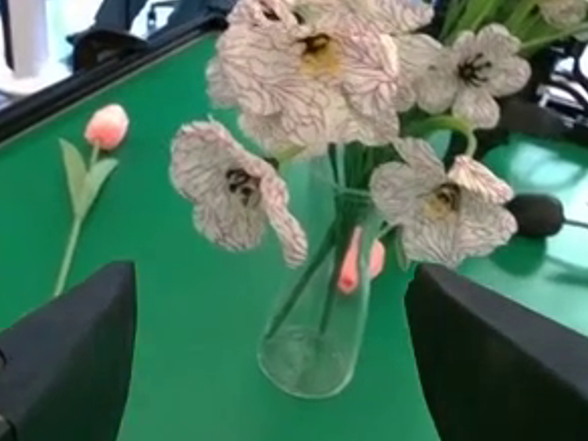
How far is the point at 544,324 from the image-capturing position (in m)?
0.09

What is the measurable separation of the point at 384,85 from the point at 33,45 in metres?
2.66

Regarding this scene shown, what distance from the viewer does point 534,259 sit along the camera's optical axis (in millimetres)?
547

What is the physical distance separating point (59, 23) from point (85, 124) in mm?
2774

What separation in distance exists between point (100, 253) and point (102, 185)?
8.5cm

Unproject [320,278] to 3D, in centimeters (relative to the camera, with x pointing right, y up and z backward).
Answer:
(1.3, -3.1, -36.8)

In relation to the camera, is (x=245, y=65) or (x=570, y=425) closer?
(x=570, y=425)

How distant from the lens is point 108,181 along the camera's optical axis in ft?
1.74

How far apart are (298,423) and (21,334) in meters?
0.32

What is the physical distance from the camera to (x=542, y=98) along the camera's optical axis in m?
0.73

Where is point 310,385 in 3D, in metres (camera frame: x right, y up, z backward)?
(0.008, -0.096, -0.397)

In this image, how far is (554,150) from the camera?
70.3 cm

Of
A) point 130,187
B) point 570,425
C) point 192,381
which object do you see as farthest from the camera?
point 130,187

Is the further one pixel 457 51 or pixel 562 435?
pixel 457 51

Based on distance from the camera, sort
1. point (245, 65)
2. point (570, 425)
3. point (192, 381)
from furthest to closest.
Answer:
point (192, 381) → point (245, 65) → point (570, 425)

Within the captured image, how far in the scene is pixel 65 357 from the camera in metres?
0.07

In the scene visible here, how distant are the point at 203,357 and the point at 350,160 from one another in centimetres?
16.9

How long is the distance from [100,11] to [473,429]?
3128 mm

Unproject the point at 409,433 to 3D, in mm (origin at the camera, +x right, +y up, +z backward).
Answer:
(63, -120, -392)

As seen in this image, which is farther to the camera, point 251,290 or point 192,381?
point 251,290

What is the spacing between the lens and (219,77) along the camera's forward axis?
208 mm

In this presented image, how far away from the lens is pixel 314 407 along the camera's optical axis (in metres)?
0.39

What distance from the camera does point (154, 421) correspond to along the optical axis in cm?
36.2
